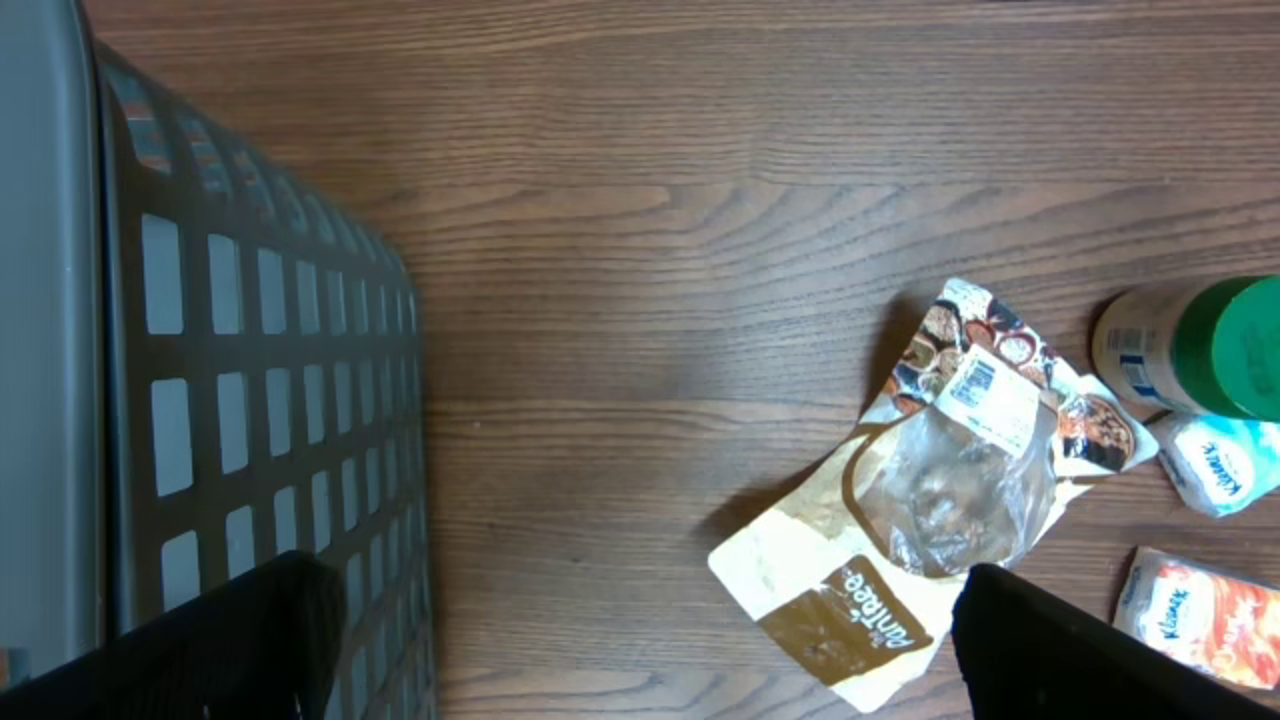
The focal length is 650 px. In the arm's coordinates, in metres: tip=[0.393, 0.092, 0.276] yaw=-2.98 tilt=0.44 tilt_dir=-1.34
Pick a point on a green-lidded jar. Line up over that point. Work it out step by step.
Green-lidded jar: at (1189, 331)
Spot straight below the gripper: (656, 413)
Error right in the picture ≈ 0.243 m
Error up in the picture ≈ 0.048 m
Picture right, in the arm's axes = (cos(yaw), sin(yaw)) = (cos(-2.98), sin(-2.98)) = (-0.987, -0.161)
Picture up, in the arm's axes = (-sin(yaw), cos(yaw)) = (0.161, -0.987)
Move = error right × picture right + error up × picture up = 0.243 × (-0.987, -0.161) + 0.048 × (0.161, -0.987) = (-0.232, -0.086) m
New position = tip + move = (0.393, 0.092) + (-0.232, -0.086) = (0.161, 0.006) m
Length of the move = √((-0.232)² + (-0.086)²) = 0.247 m
Lined up already (within 0.02 m)? 0.247 ≥ 0.02, so no
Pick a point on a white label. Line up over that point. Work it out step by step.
White label: at (989, 399)
Spot straight below the gripper: (656, 413)
Error right in the picture ≈ 0.165 m
Error up in the picture ≈ 0.014 m
Picture right, in the arm's axes = (cos(yaw), sin(yaw)) = (cos(-2.98), sin(-2.98)) = (-0.987, -0.161)
Picture up, in the arm's axes = (-sin(yaw), cos(yaw)) = (0.161, -0.987)
Move = error right × picture right + error up × picture up = 0.165 × (-0.987, -0.161) + 0.014 × (0.161, -0.987) = (-0.161, -0.040) m
New position = tip + move = (0.393, 0.092) + (-0.161, -0.040) = (0.232, 0.052) m
Length of the move = √((-0.161)² + (-0.040)²) = 0.166 m
Lined up already (within 0.02 m)? 0.166 ≥ 0.02, so no
